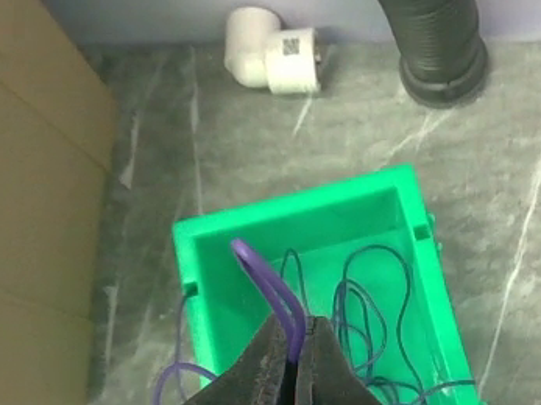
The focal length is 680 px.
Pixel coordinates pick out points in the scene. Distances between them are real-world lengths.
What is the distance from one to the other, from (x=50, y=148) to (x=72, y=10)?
0.430 feet

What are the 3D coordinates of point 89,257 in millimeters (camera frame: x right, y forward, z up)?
(-103, 399, -32)

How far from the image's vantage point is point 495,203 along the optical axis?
1.264 ft

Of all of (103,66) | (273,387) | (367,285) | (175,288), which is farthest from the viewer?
(103,66)

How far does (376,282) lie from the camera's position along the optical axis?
15.03 inches

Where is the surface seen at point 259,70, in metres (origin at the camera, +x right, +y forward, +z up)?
(-0.006, 0.408, 0.077)

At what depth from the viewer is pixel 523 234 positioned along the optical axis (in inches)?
14.83

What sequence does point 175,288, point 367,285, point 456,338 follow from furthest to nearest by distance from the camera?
point 175,288 → point 367,285 → point 456,338

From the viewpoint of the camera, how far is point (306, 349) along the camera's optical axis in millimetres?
116

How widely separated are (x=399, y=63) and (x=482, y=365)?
0.19m

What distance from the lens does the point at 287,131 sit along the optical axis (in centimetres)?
42.4

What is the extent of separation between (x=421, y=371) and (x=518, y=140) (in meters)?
0.15

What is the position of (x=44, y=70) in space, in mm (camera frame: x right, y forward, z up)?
(-107, 335, 62)

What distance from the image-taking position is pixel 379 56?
0.43m

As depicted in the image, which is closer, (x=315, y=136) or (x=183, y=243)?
(x=183, y=243)

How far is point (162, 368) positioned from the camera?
0.39 meters

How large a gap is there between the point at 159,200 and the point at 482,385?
22.1 centimetres

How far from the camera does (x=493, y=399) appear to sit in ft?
1.16

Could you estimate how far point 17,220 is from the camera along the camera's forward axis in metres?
0.31

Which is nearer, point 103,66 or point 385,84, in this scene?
point 385,84

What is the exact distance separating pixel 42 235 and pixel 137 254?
90mm

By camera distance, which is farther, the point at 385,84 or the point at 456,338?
the point at 385,84

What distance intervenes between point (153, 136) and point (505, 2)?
23.0cm
